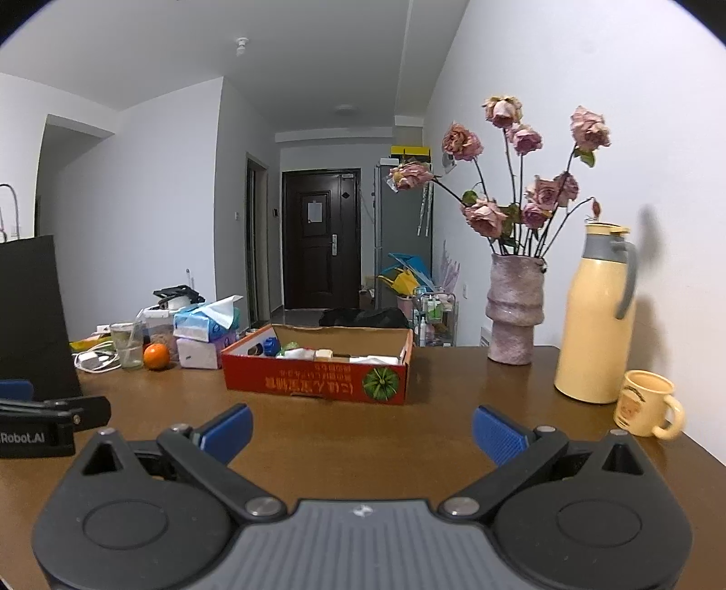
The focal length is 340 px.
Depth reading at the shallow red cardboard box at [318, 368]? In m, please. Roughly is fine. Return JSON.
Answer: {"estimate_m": 0.5}
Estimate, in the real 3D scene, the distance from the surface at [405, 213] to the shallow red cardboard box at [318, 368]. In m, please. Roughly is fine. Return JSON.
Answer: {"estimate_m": 2.9}
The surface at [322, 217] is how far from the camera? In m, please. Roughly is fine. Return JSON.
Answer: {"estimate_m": 4.8}
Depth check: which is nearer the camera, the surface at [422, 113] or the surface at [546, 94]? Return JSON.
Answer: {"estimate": "surface at [546, 94]"}
